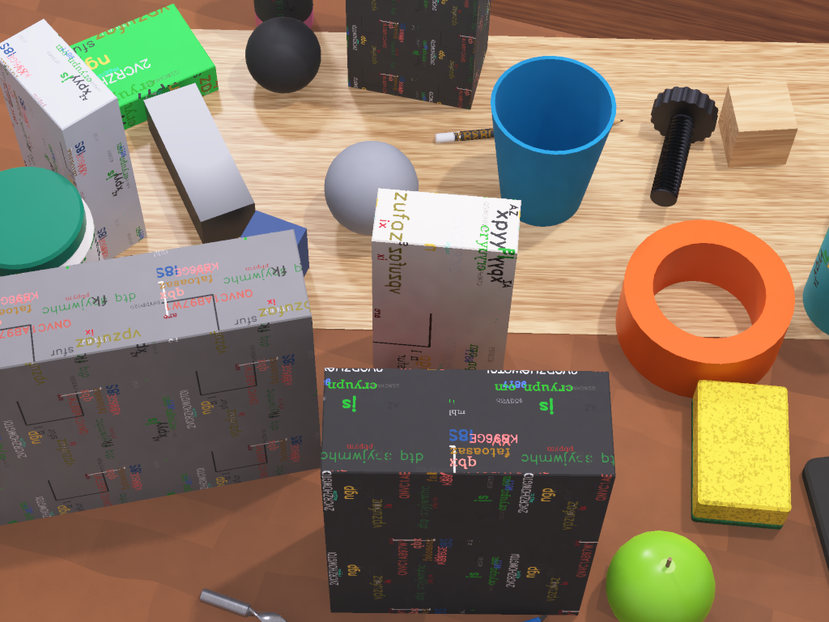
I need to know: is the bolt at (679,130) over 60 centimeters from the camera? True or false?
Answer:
True.
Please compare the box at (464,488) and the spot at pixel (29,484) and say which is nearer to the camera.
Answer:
Closer: the box at (464,488)
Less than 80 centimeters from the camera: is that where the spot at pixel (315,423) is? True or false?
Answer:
False.
